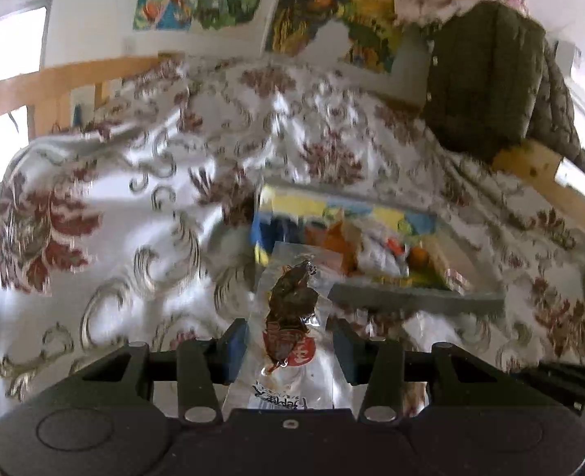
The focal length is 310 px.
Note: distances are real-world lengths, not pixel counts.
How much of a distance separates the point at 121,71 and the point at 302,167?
21.59 inches

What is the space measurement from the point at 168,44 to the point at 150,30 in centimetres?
11.5

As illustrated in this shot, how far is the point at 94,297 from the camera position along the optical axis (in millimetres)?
207

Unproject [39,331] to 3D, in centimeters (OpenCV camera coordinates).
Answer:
(-19.0, 6.7, 16.2)

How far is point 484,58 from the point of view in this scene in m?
0.716

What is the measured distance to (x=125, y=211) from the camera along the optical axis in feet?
0.893

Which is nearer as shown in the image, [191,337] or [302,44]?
[191,337]

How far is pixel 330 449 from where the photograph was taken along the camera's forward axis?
1.88 inches

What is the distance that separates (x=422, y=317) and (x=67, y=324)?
0.369 metres

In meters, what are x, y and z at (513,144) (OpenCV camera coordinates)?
(0.673, -0.295, 0.729)

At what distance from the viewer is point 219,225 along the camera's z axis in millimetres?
366

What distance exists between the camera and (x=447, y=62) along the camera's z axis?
82.7cm

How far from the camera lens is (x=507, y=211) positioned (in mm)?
617

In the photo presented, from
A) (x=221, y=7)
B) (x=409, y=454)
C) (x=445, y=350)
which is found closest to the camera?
(x=409, y=454)

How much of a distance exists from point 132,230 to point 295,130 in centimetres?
50.8

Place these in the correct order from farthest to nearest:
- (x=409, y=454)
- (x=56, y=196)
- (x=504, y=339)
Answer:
(x=504, y=339) → (x=56, y=196) → (x=409, y=454)

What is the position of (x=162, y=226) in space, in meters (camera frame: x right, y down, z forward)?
(-0.131, -0.013, 0.292)

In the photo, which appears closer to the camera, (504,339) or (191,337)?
(191,337)

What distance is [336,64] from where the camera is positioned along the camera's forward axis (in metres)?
1.101

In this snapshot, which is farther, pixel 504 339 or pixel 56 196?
pixel 504 339

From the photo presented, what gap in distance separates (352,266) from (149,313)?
22.4 centimetres

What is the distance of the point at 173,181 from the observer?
381mm

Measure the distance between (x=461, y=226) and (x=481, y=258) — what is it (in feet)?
0.431
